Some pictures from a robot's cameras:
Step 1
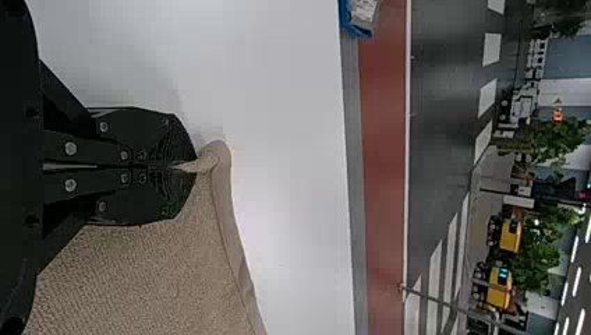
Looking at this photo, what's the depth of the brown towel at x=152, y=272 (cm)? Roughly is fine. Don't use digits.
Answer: nineteen centimetres
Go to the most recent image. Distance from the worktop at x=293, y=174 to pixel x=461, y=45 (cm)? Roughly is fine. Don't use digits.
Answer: four hundred sixty-eight centimetres
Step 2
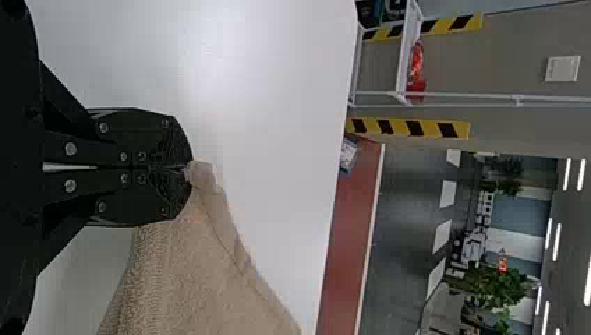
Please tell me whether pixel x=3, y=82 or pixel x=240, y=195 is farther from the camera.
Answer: pixel x=240, y=195
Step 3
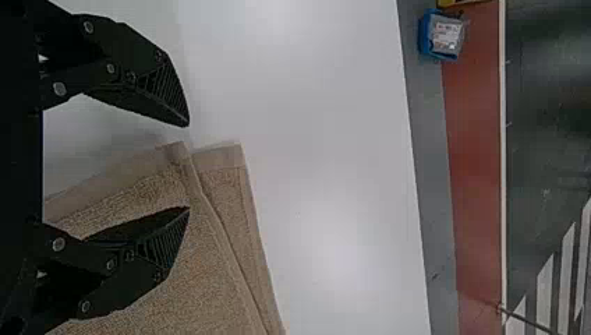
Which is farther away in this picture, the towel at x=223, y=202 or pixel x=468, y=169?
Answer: pixel x=468, y=169
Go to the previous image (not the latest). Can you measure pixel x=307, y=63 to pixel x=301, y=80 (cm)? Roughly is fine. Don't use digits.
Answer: two centimetres
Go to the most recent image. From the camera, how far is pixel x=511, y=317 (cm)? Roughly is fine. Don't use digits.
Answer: three hundred twenty-three centimetres
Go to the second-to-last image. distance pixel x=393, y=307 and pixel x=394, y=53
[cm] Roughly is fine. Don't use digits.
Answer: three hundred thirty-five centimetres
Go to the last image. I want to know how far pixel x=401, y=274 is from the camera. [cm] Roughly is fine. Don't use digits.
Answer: forty centimetres
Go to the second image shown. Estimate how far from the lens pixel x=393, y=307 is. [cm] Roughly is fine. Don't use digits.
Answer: three hundred ninety-seven centimetres
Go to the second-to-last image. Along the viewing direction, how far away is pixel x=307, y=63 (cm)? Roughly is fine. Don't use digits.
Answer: thirty-four centimetres
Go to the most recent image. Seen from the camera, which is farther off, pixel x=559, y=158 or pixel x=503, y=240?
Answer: pixel x=559, y=158
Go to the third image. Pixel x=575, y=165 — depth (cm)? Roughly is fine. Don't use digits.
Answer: four hundred seven centimetres
